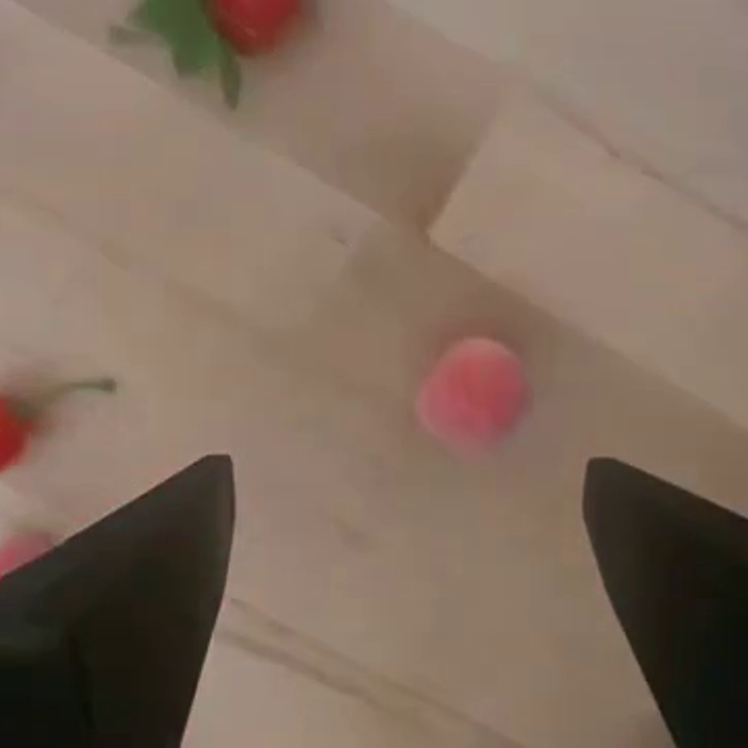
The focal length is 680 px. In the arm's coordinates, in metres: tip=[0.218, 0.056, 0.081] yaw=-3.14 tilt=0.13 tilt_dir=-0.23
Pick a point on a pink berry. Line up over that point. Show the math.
Pink berry: pixel (472, 402)
Where the gripper would land: (443, 330)
Error right in the image ~ 0.010 m
Error up in the image ~ -0.018 m
Image right, in the arm's axes = (cos(yaw), sin(yaw)) = (cos(-3.14), sin(-3.14)) = (-1.000, -0.002)
Image up, in the arm's axes = (-sin(yaw), cos(yaw)) = (0.002, -1.000)
Move = error right * image right + error up * image up = 0.010 * (-1.000, -0.002) + (-0.018) * (0.002, -1.000) = (-0.010, 0.018) m
New position = tip + move = (0.218, 0.056) + (-0.010, 0.018) = (0.208, 0.074) m
Distance to move = sqrt((-0.010)**2 + 0.018**2) = 0.021 m
Lined up before moving (within 0.02 m)? 0.021 >= 0.02, so no
